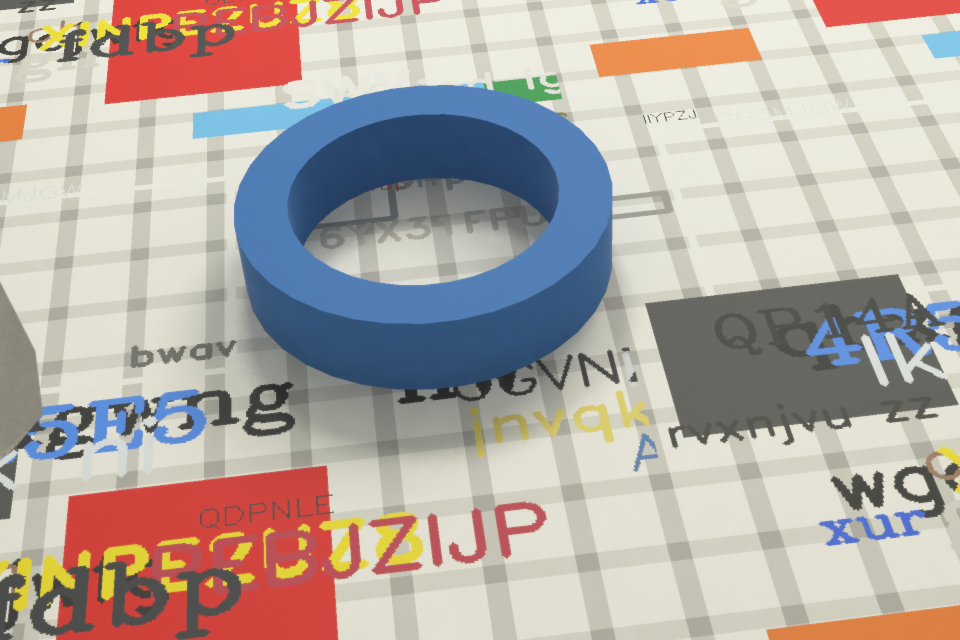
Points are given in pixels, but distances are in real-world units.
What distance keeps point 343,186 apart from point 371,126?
21mm

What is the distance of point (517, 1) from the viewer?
569 millimetres

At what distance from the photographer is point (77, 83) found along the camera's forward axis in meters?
0.544

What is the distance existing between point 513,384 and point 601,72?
146 millimetres

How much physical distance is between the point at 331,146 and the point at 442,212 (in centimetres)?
3.9

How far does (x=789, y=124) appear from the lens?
0.509m

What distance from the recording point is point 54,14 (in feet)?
1.893

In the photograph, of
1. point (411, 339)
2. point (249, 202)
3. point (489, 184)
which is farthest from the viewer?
point (489, 184)

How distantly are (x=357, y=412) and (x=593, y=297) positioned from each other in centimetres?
7.3

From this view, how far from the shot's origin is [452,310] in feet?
1.371

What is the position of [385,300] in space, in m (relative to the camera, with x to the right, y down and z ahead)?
(-0.025, -0.005, 0.422)

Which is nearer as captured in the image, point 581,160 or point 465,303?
point 465,303

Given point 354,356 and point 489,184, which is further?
point 489,184

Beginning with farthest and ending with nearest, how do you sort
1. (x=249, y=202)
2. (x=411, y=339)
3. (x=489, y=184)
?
(x=489, y=184)
(x=249, y=202)
(x=411, y=339)

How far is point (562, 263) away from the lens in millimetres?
429

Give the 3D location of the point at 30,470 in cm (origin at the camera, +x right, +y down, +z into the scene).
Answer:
(-11.5, 3.9, 41.7)

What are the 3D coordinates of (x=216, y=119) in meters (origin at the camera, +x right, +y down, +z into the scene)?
(-0.085, -0.065, 0.525)

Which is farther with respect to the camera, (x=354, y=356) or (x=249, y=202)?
(x=249, y=202)

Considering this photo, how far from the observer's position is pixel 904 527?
1.278 ft

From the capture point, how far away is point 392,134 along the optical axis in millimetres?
484

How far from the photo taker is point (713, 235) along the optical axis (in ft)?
1.547

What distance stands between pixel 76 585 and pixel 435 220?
0.513 ft

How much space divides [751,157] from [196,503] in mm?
203
